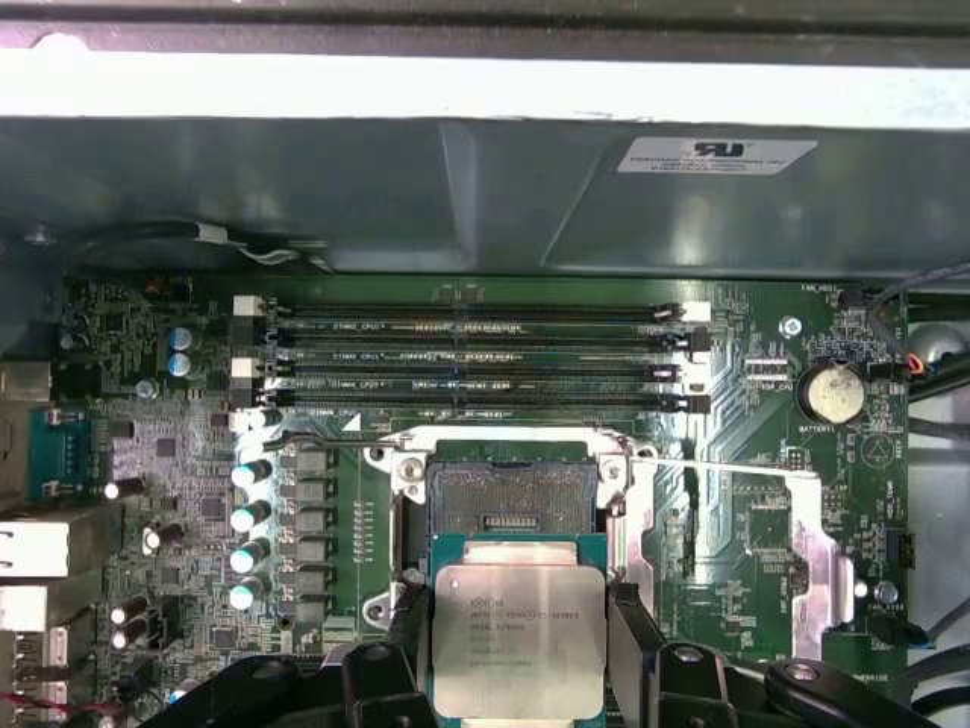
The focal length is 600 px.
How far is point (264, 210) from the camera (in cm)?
14.8
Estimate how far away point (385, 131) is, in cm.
9.8
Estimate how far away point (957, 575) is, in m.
0.23
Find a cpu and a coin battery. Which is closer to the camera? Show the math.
Cpu: at (516, 636), depth ≈ 15.0 cm
Coin battery: at (829, 393), depth ≈ 21.0 cm
Depths: 15.0 < 21.0
Closer to the camera: cpu
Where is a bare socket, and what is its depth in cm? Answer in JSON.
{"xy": [513, 498], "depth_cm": 21.1}
